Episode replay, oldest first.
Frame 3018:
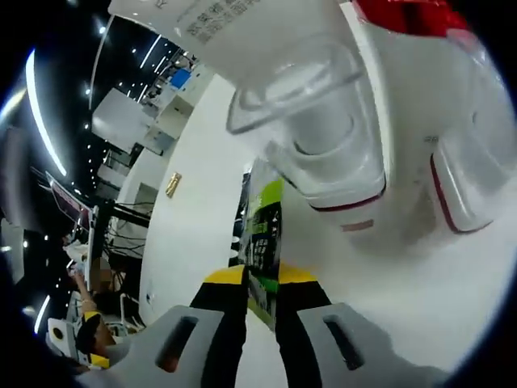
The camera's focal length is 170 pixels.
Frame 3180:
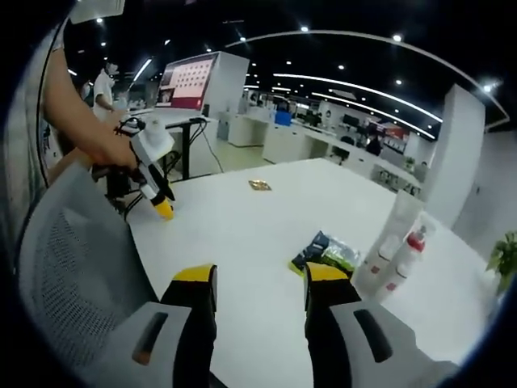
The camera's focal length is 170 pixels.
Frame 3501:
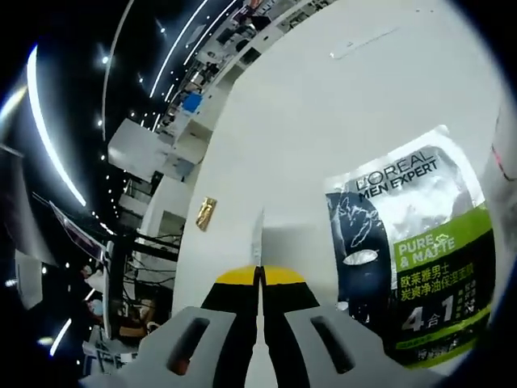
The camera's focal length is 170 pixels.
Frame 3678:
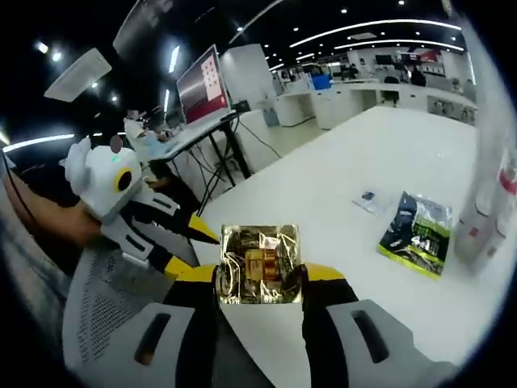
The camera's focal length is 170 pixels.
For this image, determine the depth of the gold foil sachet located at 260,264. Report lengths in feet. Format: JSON {"answer_ft": 0.4}
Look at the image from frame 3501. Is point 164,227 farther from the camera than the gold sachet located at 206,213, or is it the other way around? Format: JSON {"answer": "point 164,227"}
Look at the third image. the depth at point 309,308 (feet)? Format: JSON {"answer_ft": 0.2}
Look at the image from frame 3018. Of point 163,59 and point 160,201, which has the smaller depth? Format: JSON {"answer": "point 160,201"}
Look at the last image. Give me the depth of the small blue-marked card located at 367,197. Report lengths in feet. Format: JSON {"answer_ft": 0.9}
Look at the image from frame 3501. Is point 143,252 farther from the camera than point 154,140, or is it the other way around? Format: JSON {"answer": "point 154,140"}
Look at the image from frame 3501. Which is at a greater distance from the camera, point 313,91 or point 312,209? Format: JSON {"answer": "point 313,91"}
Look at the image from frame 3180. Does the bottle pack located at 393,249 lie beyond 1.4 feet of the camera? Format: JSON {"answer": false}
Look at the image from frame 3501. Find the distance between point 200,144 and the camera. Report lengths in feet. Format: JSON {"answer_ft": 11.3}
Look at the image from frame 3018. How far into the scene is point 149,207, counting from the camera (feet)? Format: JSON {"answer_ft": 5.8}
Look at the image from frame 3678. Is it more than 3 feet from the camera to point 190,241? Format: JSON {"answer": false}
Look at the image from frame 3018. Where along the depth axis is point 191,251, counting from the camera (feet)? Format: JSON {"answer_ft": 0.8}
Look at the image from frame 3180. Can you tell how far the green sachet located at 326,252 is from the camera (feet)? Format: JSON {"answer_ft": 1.1}
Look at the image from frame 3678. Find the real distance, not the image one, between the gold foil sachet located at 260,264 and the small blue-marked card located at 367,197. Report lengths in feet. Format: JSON {"answer_ft": 0.9}
